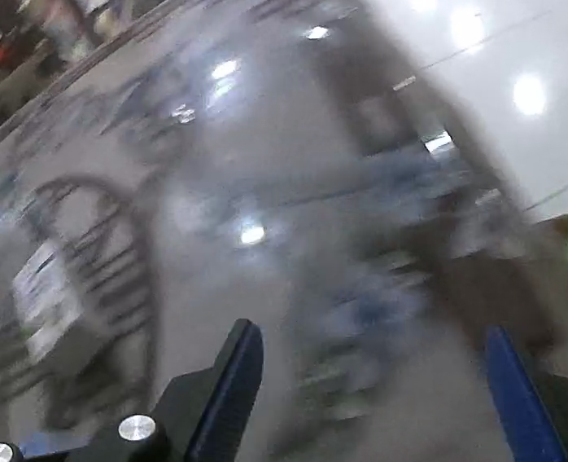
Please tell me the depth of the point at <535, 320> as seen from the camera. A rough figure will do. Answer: around 23 centimetres
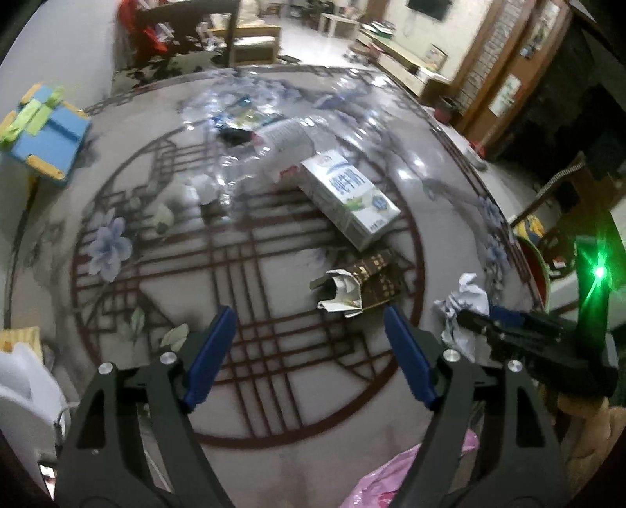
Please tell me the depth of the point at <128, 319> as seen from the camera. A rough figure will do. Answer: around 18 centimetres
